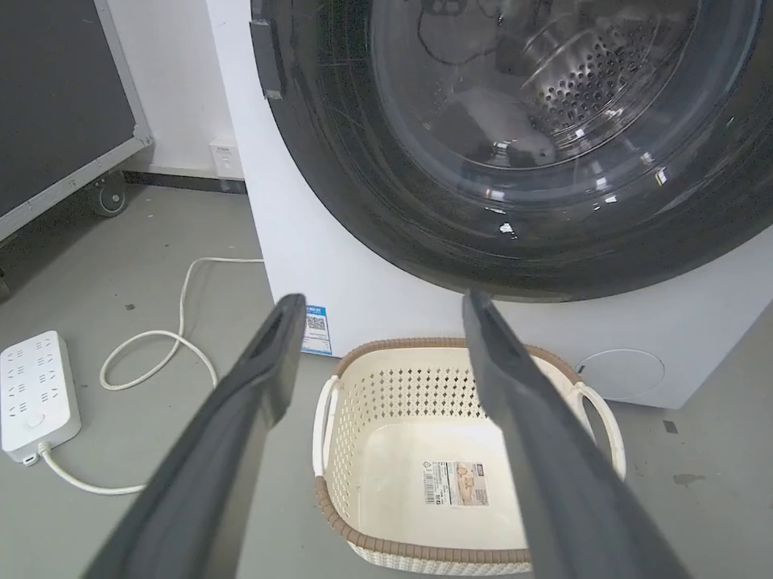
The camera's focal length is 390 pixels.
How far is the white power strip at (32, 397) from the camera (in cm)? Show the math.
True span ≈ 11.6 cm
Edges: (0, 403), (75, 390)
Span in the image = √((75 − 0)² + (403 − 390)²) = 76 px
Depth = focal length × true span / span in the image = 390 × 11.6 / 76 = 59.5 cm
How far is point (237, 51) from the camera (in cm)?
36.9
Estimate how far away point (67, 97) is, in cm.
83.7
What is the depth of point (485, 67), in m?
0.37
